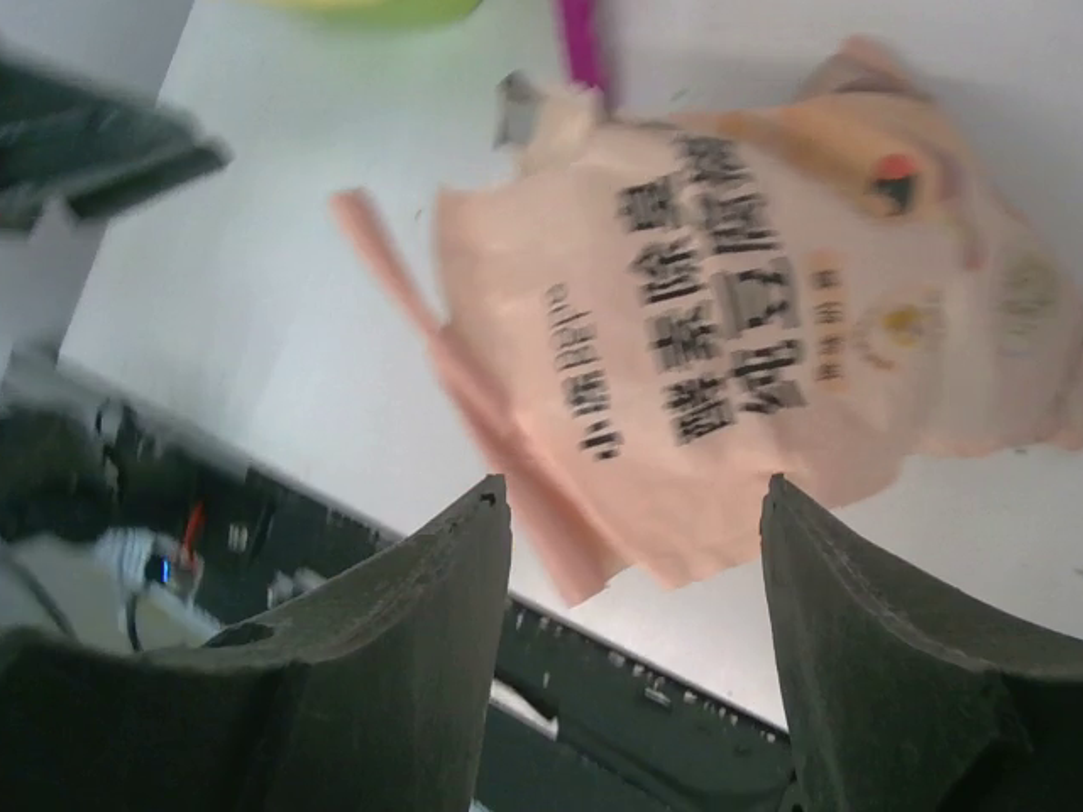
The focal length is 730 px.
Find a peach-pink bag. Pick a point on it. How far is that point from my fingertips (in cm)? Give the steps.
Where the fingertips would meet: at (636, 489), depth: about 14.9 cm
Peach-pink bag: at (760, 296), depth: about 25.7 cm
Forward = object depth - fingertip depth = 25.7 - 14.9 = 10.8 cm
Right of the fingertips: about 4.3 cm
Down from the fingertips: about -5.5 cm
Straight-line distance = sqrt(forward^2 + right^2 + down^2) = sqrt(10.8^2 + 4.3^2 + (-5.5)^2) = 12.9 cm
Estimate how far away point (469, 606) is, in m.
0.11
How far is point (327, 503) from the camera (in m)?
0.52
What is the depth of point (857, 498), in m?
0.27
